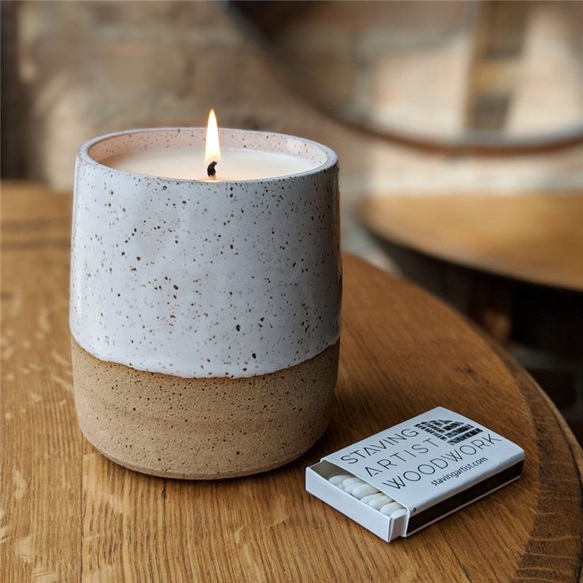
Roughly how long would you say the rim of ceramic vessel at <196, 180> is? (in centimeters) about 8.2 centimeters
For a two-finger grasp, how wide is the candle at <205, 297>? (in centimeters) about 8.3 centimeters
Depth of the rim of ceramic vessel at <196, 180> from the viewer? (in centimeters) about 37.7 centimeters
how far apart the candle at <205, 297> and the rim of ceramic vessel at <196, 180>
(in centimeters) about 3.6 centimeters
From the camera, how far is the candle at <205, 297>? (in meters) about 0.386 meters
